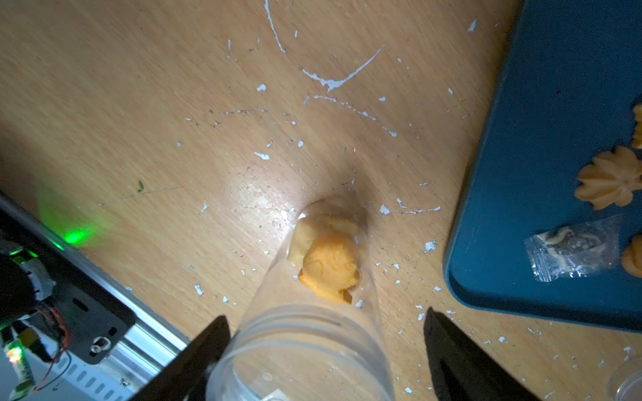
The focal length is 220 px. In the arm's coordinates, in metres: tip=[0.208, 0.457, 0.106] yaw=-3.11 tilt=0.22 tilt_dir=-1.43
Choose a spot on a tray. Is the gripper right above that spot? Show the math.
Tray: pixel (555, 104)
Where the gripper would land: (328, 233)
Offset right in the picture ≈ 0.156 m
Offset up in the picture ≈ 0.095 m
Picture right, in the arm's axes = (cos(yaw), sin(yaw)) = (cos(-3.11), sin(-3.11)) = (-1.000, -0.032)
Picture up, in the arm's axes = (-sin(yaw), cos(yaw)) = (0.032, -1.000)
Move = offset right × picture right + offset up × picture up = 0.156 × (-1.000, -0.032) + 0.095 × (0.032, -1.000) = (-0.153, -0.100) m
Target = tip + move = (0.208, 0.457) + (-0.153, -0.100) = (0.055, 0.357) m
Distance to move = √((-0.153)² + (-0.100)²) = 0.183 m
Lined up (within 0.02 m)? 0.183 ≥ 0.02, so no
